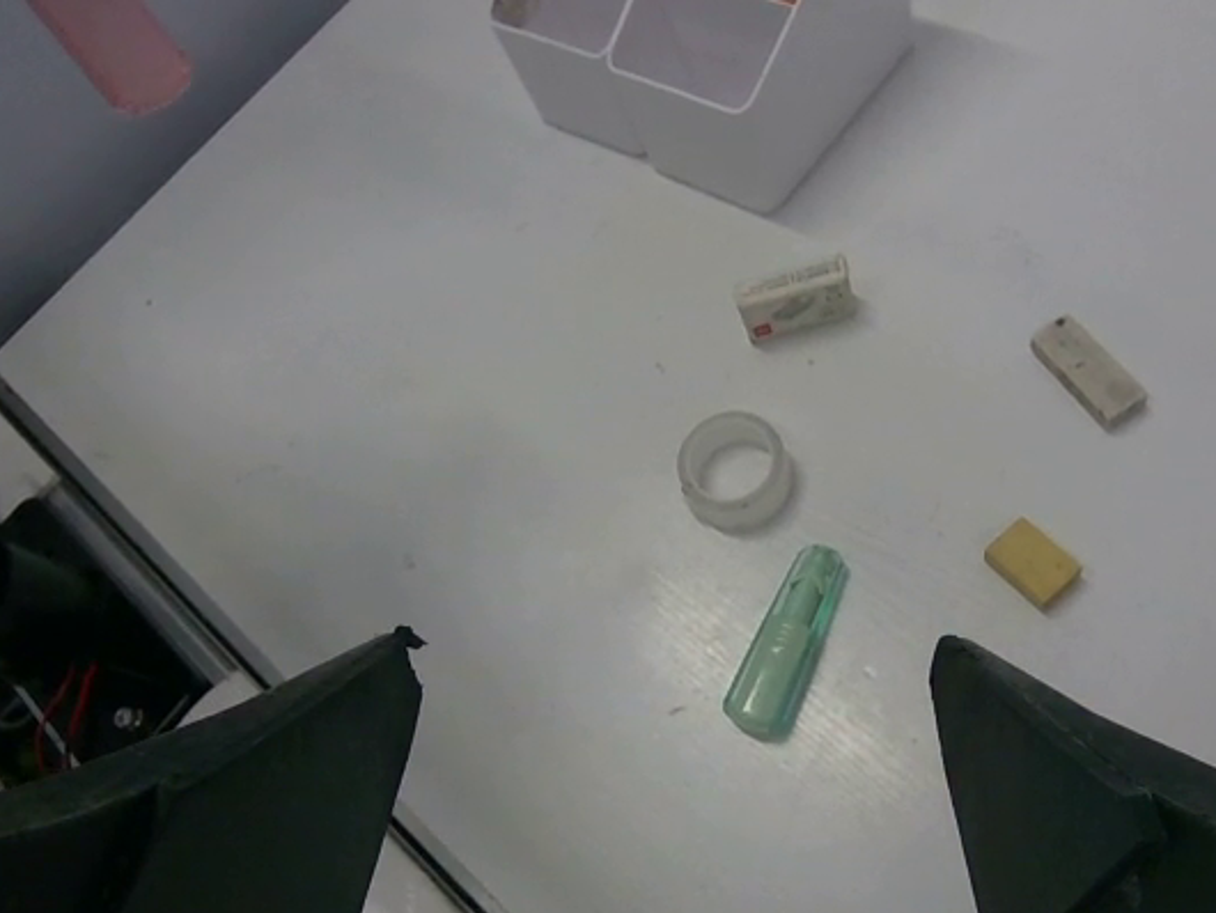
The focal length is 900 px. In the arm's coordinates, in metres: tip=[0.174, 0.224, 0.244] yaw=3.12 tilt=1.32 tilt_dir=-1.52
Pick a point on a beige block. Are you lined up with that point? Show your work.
Beige block: pixel (1024, 556)
Spot straight below the gripper: (858, 835)
Gap right in the picture ≈ 0.075 m
Gap up in the picture ≈ 0.104 m
Picture right, in the arm's axes = (cos(yaw), sin(yaw)) = (cos(3.12), sin(3.12)) = (-1.000, 0.022)
Picture up, in the arm's axes = (-sin(yaw), cos(yaw)) = (-0.022, -1.000)
Move = gap right × picture right + gap up × picture up = 0.075 × (-1.000, 0.022) + 0.104 × (-0.022, -1.000) = (-0.077, -0.102) m
Goal = tip + move = (0.174, 0.224) + (-0.077, -0.102) = (0.097, 0.122) m
Distance to move = √((-0.077)² + (-0.102)²) = 0.128 m
Lined up (within 0.02 m)? 0.128 ≥ 0.02, so no
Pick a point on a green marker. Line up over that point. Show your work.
Green marker: pixel (765, 698)
Spot straight below the gripper: (858, 835)
Gap right in the picture ≈ -0.032 m
Gap up in the picture ≈ 0.053 m
Picture right, in the arm's axes = (cos(yaw), sin(yaw)) = (cos(3.12), sin(3.12)) = (-1.000, 0.022)
Picture up, in the arm's axes = (-sin(yaw), cos(yaw)) = (-0.022, -1.000)
Move = gap right × picture right + gap up × picture up = -0.032 × (-1.000, 0.022) + 0.053 × (-0.022, -1.000) = (0.031, -0.054) m
Goal = tip + move = (0.174, 0.224) + (0.031, -0.054) = (0.205, 0.170) m
Distance to move = √(0.031² + (-0.054)²) = 0.062 m
Lined up to begin with (within 0.02 m)? 0.062 ≥ 0.02, so no
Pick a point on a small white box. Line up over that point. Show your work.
Small white box: pixel (811, 297)
Spot straight below the gripper: (858, 835)
Gap right in the picture ≈ -0.002 m
Gap up in the picture ≈ 0.240 m
Picture right, in the arm's axes = (cos(yaw), sin(yaw)) = (cos(3.12), sin(3.12)) = (-1.000, 0.022)
Picture up, in the arm's axes = (-sin(yaw), cos(yaw)) = (-0.022, -1.000)
Move = gap right × picture right + gap up × picture up = -0.002 × (-1.000, 0.022) + 0.240 × (-0.022, -1.000) = (-0.003, -0.240) m
Goal = tip + move = (0.174, 0.224) + (-0.003, -0.240) = (0.171, -0.016) m
Distance to move = √((-0.003)² + (-0.240)²) = 0.240 m
Lined up to begin with (within 0.02 m)? 0.240 ≥ 0.02, so no
